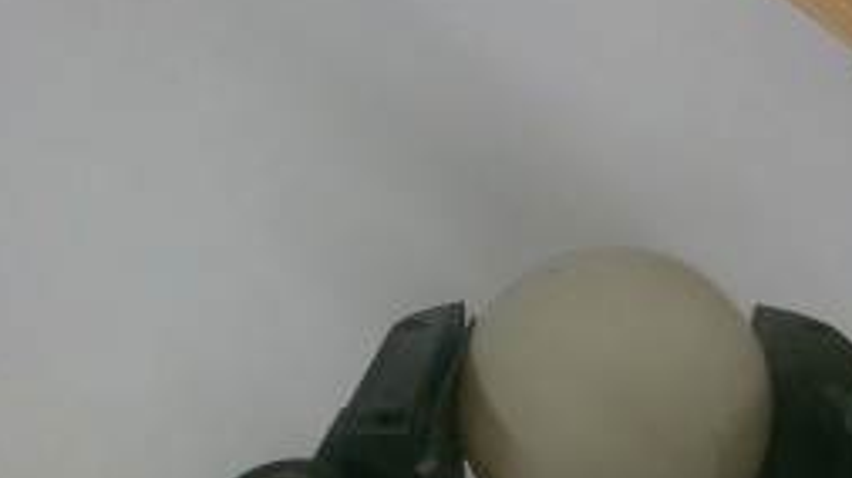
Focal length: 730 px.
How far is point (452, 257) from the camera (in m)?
0.236
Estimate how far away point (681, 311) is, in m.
0.088
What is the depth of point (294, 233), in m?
0.232
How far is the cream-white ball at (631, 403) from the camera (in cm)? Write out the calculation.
Actual size ≈ 3.8 cm
Edge pixels: (459, 403), (769, 403)
Apparent size = 769 - 459 = 310 px
Depth = focal length * actual size / apparent size = 730 * 3.8 / 310 = 8.9 cm
